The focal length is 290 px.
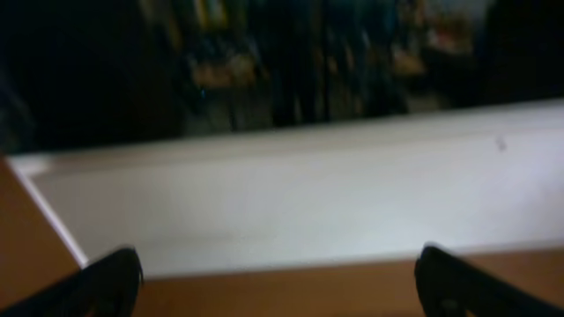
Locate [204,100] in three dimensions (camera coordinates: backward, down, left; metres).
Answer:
(-0.617, -0.126, 0.167)

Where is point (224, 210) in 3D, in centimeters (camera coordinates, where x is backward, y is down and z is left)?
(-69.9, 12.6, 14.2)

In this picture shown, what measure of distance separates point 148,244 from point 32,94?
1.415 feet

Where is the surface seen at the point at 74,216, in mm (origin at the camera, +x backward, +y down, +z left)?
(-702, 141, 515)

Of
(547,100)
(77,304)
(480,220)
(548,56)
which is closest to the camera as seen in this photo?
(77,304)

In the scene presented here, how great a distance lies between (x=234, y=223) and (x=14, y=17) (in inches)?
23.78

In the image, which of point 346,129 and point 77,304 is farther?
point 346,129

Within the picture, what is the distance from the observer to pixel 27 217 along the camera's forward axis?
0.643 m

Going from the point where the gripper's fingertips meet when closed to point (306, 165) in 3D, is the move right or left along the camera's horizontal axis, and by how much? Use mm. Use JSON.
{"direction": "right", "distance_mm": 54}

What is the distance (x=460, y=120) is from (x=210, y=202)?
1.903ft

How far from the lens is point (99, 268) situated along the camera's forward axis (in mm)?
75

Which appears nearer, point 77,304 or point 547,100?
point 77,304

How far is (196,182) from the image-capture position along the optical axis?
0.655 meters

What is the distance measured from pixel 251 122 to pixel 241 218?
0.796ft

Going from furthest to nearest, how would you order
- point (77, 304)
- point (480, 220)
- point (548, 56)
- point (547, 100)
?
point (480, 220) > point (547, 100) > point (548, 56) > point (77, 304)

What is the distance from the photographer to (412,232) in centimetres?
74.4

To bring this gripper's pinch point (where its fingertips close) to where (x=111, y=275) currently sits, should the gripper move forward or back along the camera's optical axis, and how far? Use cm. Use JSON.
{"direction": "back", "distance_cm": 1.7}

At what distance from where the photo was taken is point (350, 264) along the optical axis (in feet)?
2.546

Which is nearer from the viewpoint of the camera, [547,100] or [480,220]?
[547,100]

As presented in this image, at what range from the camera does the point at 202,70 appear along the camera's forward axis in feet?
1.926

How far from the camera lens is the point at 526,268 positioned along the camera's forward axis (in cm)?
71.4

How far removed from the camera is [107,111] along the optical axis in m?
0.625

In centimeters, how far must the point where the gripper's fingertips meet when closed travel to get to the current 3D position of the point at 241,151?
53.2

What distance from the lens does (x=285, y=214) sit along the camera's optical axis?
70.6cm

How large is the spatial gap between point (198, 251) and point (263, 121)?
1.307ft

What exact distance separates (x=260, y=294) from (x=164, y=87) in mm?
544

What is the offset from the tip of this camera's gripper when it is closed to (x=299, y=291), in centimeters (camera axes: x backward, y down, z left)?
(-62.4, 30.1, -4.3)
